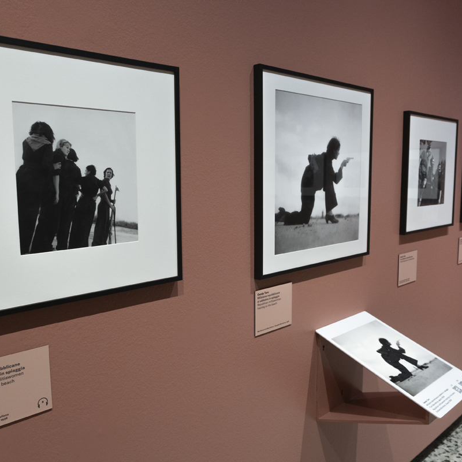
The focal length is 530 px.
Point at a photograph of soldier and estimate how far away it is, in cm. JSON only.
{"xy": [315, 172], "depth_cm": 144.0}
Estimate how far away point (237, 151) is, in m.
1.261
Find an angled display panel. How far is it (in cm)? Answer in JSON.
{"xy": [401, 362], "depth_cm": 151.7}
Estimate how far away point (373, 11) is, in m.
1.603
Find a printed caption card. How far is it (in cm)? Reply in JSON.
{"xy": [4, 390], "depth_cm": 96.1}
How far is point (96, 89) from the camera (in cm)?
99.4
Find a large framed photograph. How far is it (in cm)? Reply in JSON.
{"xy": [55, 172], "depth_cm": 95.8}
